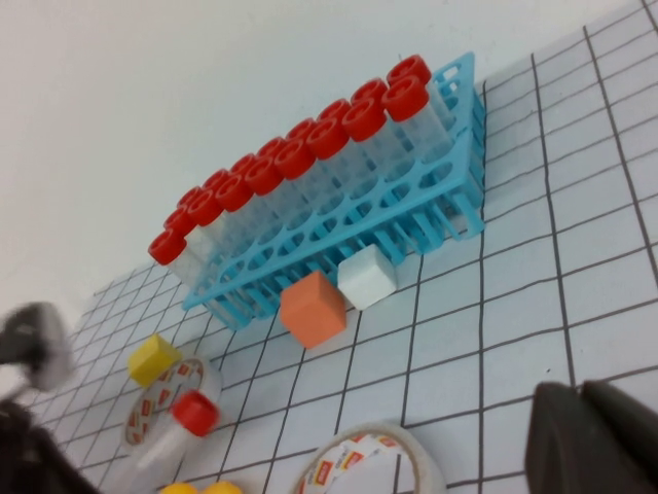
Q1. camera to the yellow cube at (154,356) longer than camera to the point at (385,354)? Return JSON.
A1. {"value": true}

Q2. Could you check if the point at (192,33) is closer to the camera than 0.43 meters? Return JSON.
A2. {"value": false}

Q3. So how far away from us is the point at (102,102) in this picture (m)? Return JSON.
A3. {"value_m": 0.656}

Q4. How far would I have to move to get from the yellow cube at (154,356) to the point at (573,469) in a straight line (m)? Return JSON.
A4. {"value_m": 0.462}

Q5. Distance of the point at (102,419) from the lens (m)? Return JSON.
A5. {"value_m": 0.560}

